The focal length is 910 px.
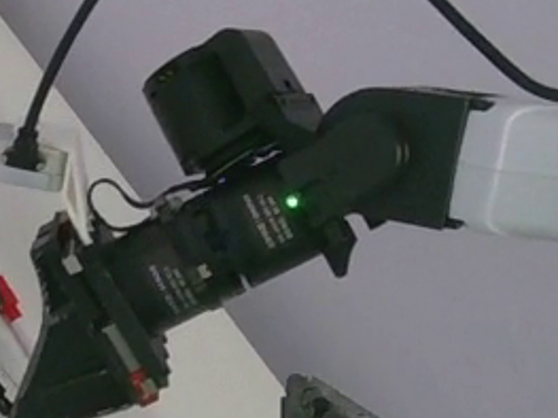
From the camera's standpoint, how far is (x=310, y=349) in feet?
2.743

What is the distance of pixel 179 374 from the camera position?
2.266 ft

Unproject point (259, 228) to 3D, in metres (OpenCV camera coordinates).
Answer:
(-0.011, 0.010, 0.455)

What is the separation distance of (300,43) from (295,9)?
0.029m

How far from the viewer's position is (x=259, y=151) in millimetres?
465

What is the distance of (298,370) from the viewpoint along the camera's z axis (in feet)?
2.764

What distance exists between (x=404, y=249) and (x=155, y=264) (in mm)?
375

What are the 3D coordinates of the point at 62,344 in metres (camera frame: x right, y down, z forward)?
(-0.114, 0.072, 0.469)

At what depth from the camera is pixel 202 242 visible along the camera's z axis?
458 mm

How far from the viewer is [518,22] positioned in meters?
0.754

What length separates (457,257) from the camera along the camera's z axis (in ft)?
2.564

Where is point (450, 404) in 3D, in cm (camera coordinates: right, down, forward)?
(13.6, 16.3, 79.3)

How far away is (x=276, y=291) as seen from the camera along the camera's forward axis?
0.844 m

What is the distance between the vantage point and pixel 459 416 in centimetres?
79.2
